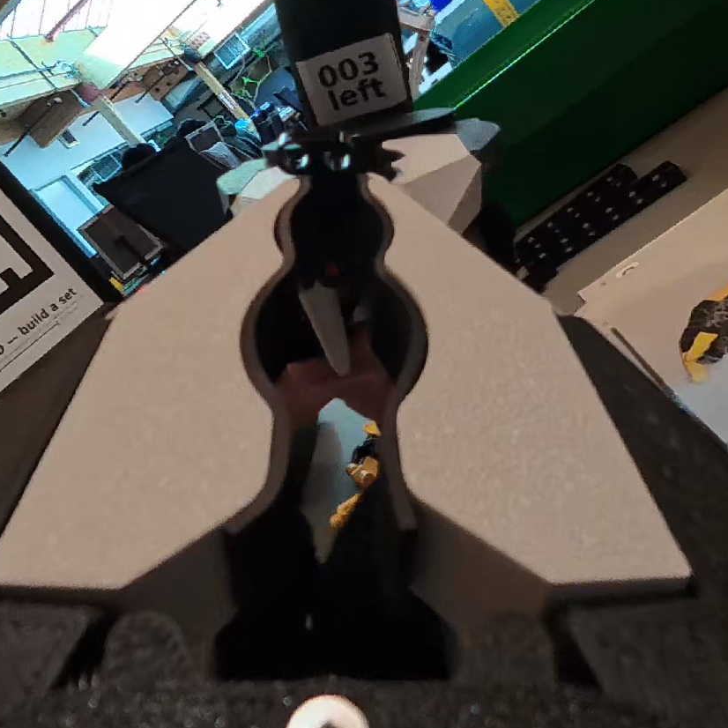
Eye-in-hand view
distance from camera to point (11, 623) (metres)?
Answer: 0.064
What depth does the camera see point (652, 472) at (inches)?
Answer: 3.1
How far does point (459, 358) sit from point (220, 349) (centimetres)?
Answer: 3.0
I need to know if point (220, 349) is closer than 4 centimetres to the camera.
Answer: no
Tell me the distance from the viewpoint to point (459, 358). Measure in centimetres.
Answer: 9.0
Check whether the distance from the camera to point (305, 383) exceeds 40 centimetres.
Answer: no
